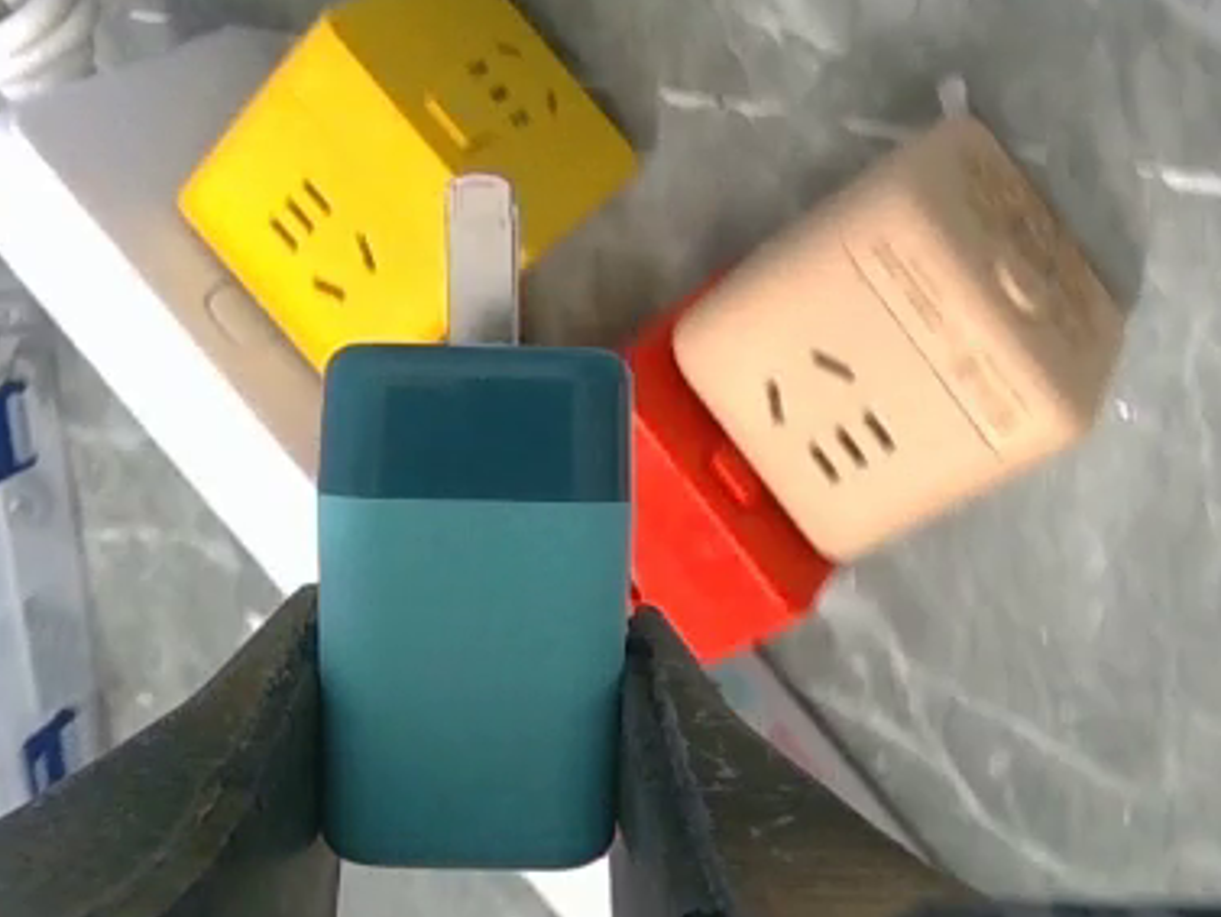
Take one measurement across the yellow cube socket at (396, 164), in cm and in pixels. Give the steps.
Real size ≈ 8.3 cm
Edge pixels: (246, 291), (546, 39)
Size in the image = sqrt((546 - 246)^2 + (291 - 39)^2) = 392 px
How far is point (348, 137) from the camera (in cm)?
26.4
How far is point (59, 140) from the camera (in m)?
0.288
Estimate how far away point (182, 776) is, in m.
0.094
